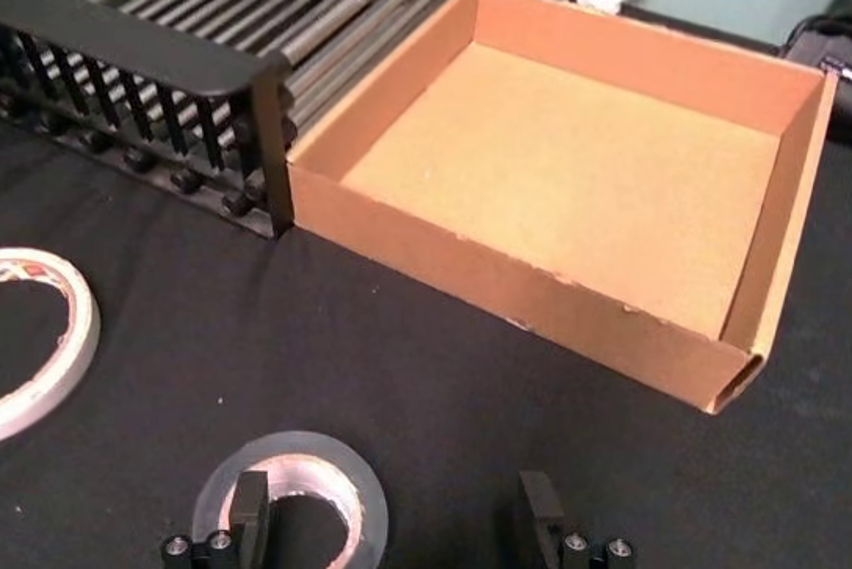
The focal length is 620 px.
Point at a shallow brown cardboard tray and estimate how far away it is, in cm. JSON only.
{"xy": [581, 171], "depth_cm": 31.8}
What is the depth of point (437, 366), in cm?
24.8
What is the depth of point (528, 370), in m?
0.246
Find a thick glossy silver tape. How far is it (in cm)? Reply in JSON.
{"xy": [310, 464], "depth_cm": 21.3}
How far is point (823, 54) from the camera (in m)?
0.315
